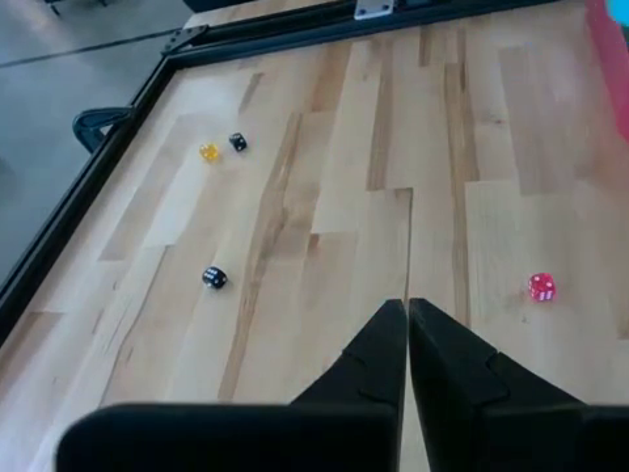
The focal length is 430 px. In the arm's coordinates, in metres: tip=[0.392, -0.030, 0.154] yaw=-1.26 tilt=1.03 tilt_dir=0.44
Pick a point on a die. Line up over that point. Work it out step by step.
Die: pixel (540, 283)
Where the gripper would land: (454, 455)
Error right in the image ≈ 0.070 m
Error up in the image ≈ 0.097 m
Image right, in the arm's axes = (cos(yaw), sin(yaw)) = (cos(-1.26), sin(-1.26)) = (0.306, -0.952)
Image up, in the arm's axes = (-sin(yaw), cos(yaw)) = (0.952, 0.306)
Move = error right × image right + error up × image up = 0.070 × (0.306, -0.952) + 0.097 × (0.952, 0.306) = (0.114, -0.037) m
Goal = tip + move = (0.392, -0.030) + (0.114, -0.037) = (0.506, -0.067) m
Distance to move = √(0.114² + (-0.037)²) = 0.120 m
Lined up before moving (within 0.02 m)? 0.120 ≥ 0.02, so no
